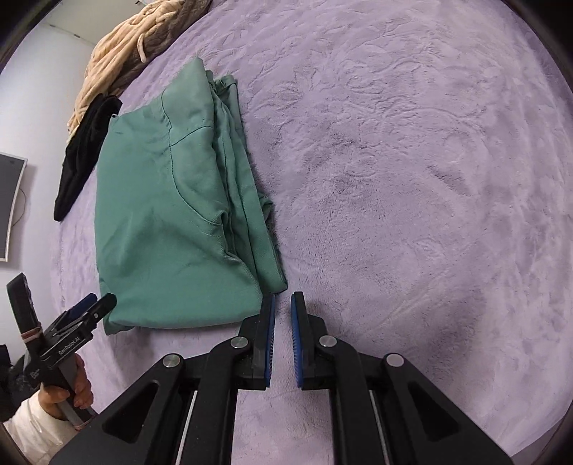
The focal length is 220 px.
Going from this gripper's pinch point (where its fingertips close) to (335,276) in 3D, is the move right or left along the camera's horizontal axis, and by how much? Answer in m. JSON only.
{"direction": "right", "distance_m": 0.035}

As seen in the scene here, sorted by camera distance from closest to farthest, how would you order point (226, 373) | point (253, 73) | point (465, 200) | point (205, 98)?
point (226, 373)
point (465, 200)
point (205, 98)
point (253, 73)

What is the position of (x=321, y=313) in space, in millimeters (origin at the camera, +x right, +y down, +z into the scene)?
(27, 48, 142)

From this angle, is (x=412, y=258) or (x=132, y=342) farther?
(x=132, y=342)

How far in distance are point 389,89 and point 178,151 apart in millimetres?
195

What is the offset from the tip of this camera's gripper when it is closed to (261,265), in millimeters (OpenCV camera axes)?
(-15, -21, 23)

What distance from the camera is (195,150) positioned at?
0.163 m

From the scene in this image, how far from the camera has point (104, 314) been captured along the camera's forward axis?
173 mm

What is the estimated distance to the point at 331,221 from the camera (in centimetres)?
14.7

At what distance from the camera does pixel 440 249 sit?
0.115 m

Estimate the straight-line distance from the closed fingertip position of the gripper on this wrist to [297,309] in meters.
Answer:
0.026

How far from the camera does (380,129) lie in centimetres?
13.9

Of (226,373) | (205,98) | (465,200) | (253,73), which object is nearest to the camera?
(226,373)

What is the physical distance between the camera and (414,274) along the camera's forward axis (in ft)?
0.394

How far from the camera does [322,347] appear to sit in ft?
0.247

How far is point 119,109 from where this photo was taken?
1.264ft

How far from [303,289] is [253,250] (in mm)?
45

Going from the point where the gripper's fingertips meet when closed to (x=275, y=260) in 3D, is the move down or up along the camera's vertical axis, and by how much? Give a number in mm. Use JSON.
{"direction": "up", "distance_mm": 25}

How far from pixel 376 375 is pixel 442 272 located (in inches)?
3.50

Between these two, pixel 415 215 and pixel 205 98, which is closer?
pixel 415 215

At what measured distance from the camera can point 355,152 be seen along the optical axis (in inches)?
5.73

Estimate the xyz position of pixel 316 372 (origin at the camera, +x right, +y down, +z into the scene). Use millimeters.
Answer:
(12, 45, 66)

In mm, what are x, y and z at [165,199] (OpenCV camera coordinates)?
(-106, -40, 178)

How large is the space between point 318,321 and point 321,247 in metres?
0.061

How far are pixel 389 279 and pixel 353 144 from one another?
0.100 metres

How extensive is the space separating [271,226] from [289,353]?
9.4cm

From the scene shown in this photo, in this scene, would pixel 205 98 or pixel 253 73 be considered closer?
pixel 205 98
